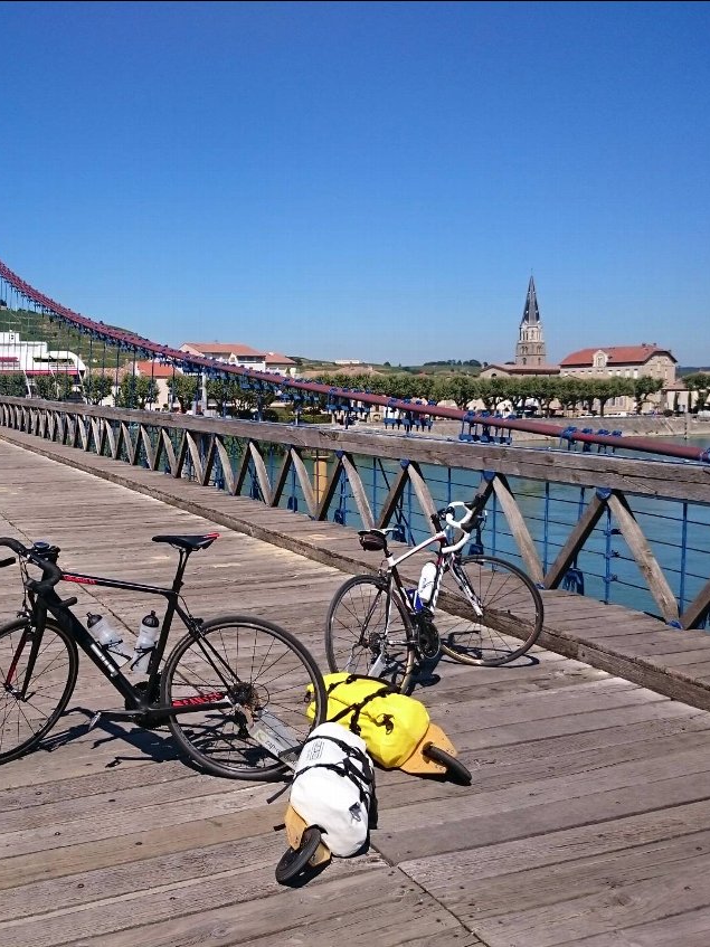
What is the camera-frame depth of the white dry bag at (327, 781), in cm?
261.5
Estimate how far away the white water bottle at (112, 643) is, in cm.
324.8
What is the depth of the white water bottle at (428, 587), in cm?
390.2
